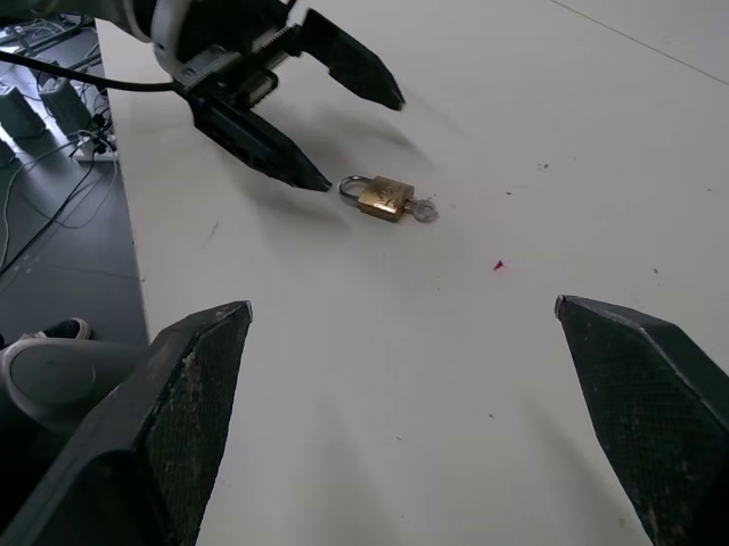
Q1. The padlock at (x=385, y=196) or the surface at (x=210, y=425): which one is nearer the camera?
A1. It looks like the surface at (x=210, y=425) is nearer.

Q2. How far from the camera would you say the surface at (x=243, y=58) is (mm)?
A2. It's roughly 225 millimeters from the lens.

Q3. In this picture, how far from the camera is the surface at (x=461, y=182) (mm)?
A3. 253 millimeters, roughly.

Q4. The surface at (x=440, y=198) — depth (mm)?
A4. Close to 246 millimeters.

Q5. Give me the depth of the surface at (x=301, y=452). (Unit: mm)
A5. I'd say 167 millimeters.

Q6. depth from camera for the surface at (x=612, y=416)
(Unit: mm)
A6. Somewhere near 81 millimeters.

